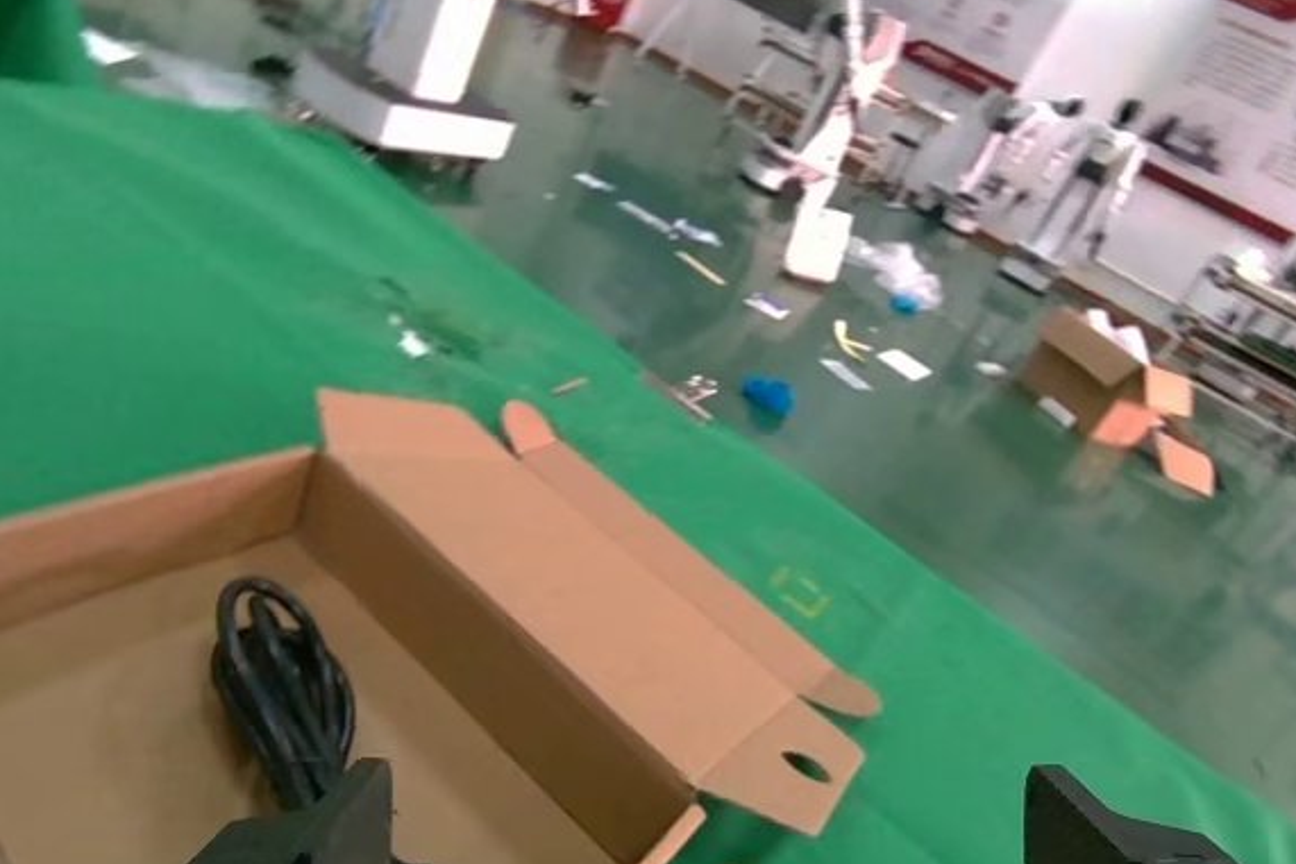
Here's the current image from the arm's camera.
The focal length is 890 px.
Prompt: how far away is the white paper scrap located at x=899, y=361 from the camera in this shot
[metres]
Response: 3.746 m

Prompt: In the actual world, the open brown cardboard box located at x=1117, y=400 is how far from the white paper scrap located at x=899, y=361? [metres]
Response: 0.938 m

